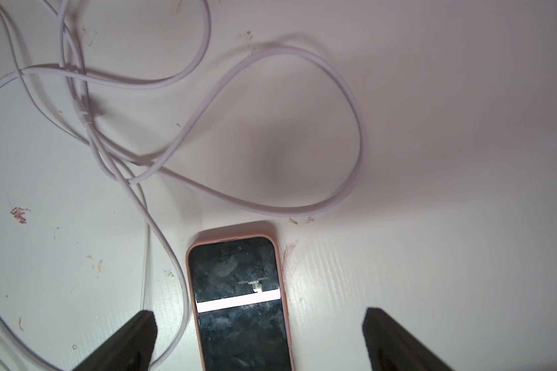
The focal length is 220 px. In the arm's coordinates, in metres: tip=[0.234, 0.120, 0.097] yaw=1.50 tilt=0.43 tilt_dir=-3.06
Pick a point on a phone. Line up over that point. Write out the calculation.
Phone: at (235, 279)
Spot straight below the gripper: (265, 261)
Gap right in the picture ≈ -0.024 m
Gap up in the picture ≈ -0.014 m
Picture right, in the arm's axes = (cos(yaw), sin(yaw)) = (cos(1.50), sin(1.50)) = (0.071, 0.997)
Picture up, in the arm's axes = (-sin(yaw), cos(yaw)) = (-0.997, 0.071)
Move = gap right * picture right + gap up * picture up = -0.024 * (0.071, 0.997) + (-0.014) * (-0.997, 0.071) = (0.012, -0.025) m
Goal = tip + move = (0.234, 0.120) + (0.012, -0.025) = (0.246, 0.095) m
Length of the move = sqrt(0.012^2 + (-0.025)^2) = 0.028 m
Already lined up (within 0.02 m)? 0.028 >= 0.02, so no
